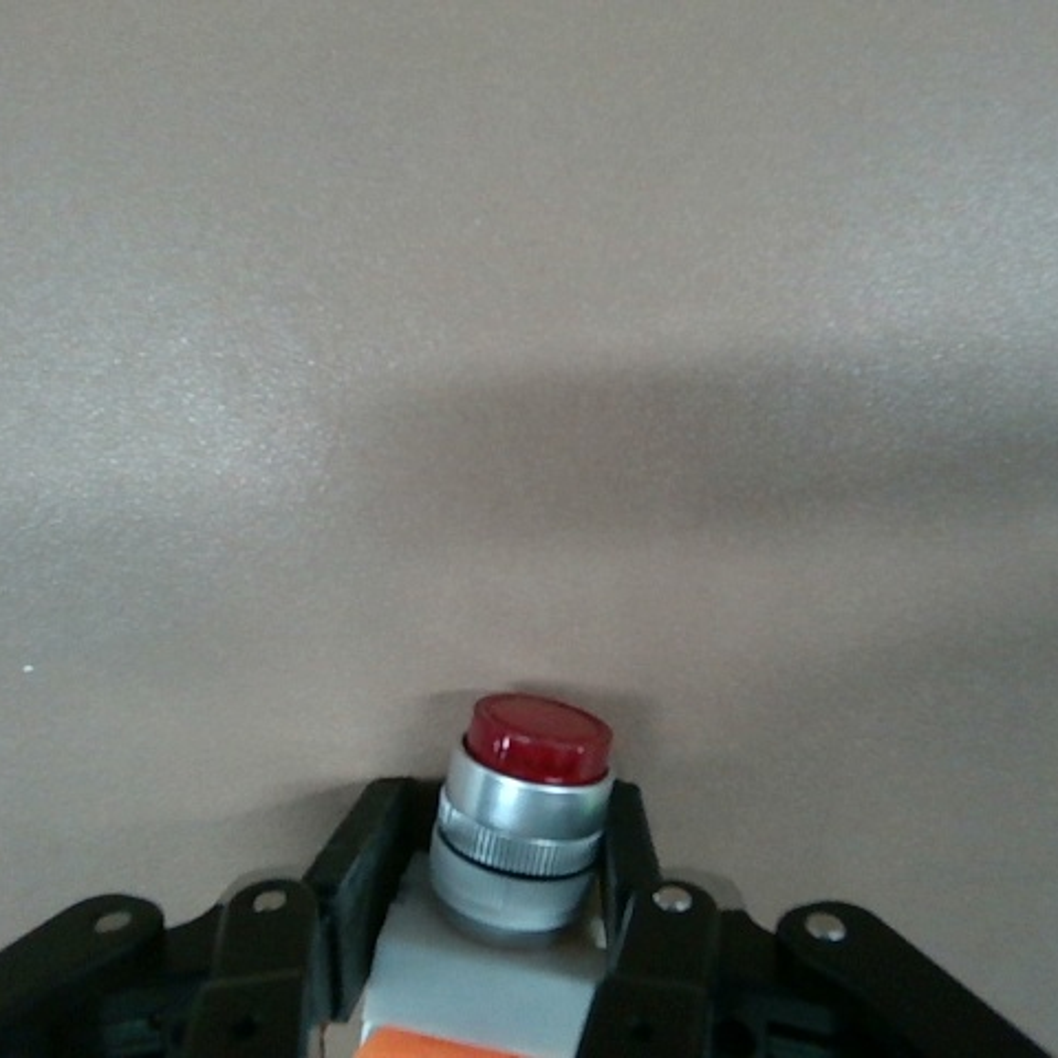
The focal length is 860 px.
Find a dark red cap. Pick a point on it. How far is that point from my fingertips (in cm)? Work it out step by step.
Where the fingertips would meet: at (497, 861), depth ≈ 16.4 cm
Dark red cap: at (527, 737), depth ≈ 13.3 cm
Ahead = object depth − fingertip depth = 13.3 − 16.4 = -3.1 cm
Right of the fingertips ≈ 0.7 cm
Down from the fingertips ≈ -3.1 cm
Total distance = √(ahead² + right² + down²) = √((-3.1)² + 0.7² + (-3.1)²) = 4.4 cm
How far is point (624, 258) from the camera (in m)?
0.145
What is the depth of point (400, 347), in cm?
14.6
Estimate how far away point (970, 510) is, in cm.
15.3
